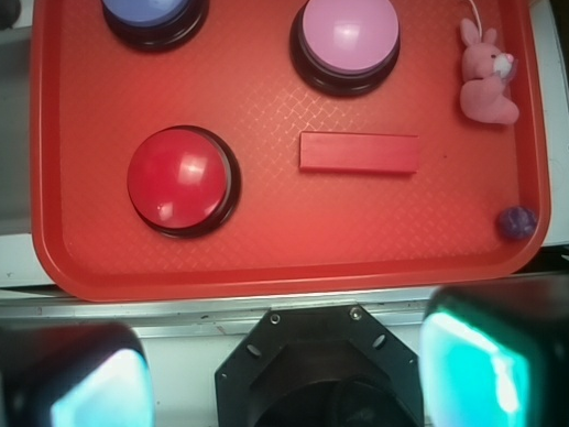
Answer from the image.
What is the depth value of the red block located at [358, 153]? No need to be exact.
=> approximately 28 cm
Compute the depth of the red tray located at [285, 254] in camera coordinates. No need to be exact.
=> approximately 29 cm
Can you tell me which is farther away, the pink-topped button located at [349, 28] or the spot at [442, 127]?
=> the spot at [442, 127]
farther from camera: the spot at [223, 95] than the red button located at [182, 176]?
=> yes
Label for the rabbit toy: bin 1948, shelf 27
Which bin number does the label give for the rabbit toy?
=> The label gives bin 1948 for the rabbit toy.
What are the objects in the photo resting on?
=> They are resting on a tray with rounded corners.
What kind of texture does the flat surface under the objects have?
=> It has a fine, raised crisscross texture.
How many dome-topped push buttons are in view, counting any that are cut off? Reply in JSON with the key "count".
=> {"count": 3}
